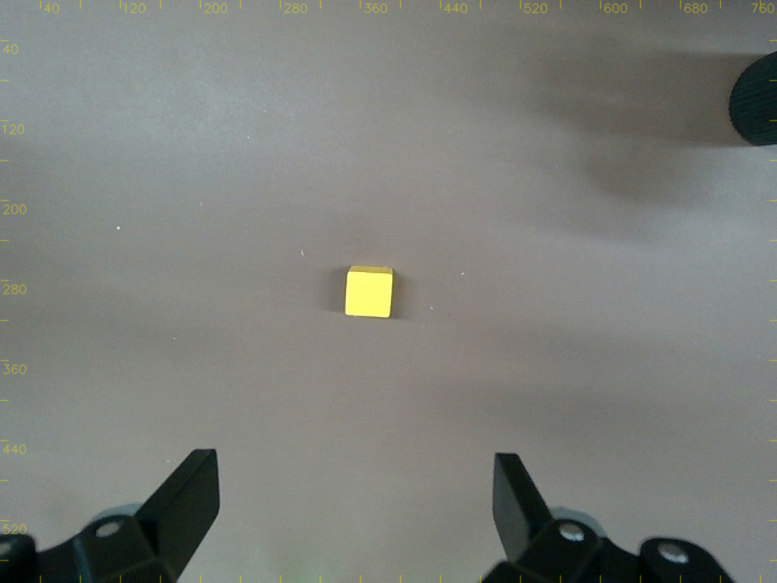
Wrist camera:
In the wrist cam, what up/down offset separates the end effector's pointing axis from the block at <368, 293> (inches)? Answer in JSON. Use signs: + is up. {"up_in": 0.8}
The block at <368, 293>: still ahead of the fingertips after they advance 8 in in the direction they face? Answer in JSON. {"result": true}
